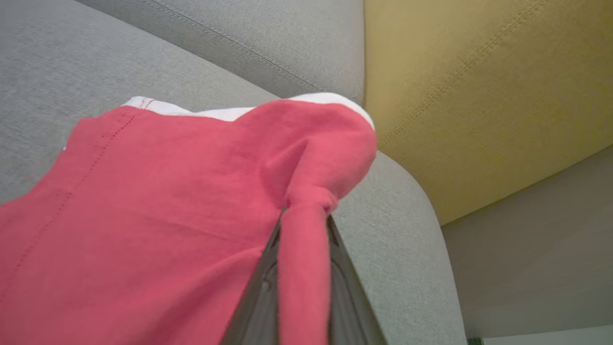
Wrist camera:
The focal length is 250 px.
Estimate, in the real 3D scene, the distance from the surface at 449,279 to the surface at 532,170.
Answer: Around 28.0cm
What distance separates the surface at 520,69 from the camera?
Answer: Around 31.3cm
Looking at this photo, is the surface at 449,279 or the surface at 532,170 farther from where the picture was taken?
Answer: The surface at 532,170
